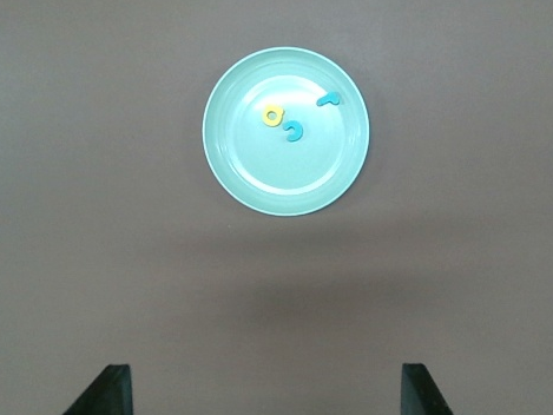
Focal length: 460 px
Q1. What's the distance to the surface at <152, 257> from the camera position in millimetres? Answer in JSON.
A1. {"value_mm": 610}

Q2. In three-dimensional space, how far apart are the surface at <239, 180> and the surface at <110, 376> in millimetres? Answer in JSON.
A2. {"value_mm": 435}

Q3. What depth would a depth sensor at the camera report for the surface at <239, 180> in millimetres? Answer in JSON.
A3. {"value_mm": 567}

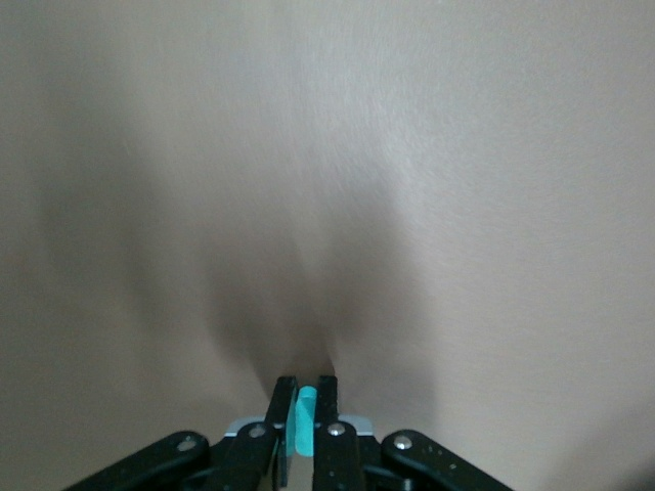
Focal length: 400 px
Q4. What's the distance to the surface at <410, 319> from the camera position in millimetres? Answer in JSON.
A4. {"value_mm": 154}

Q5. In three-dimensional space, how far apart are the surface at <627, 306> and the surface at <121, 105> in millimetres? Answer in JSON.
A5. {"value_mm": 208}

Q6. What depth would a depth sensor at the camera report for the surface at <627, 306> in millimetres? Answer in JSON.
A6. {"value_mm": 153}

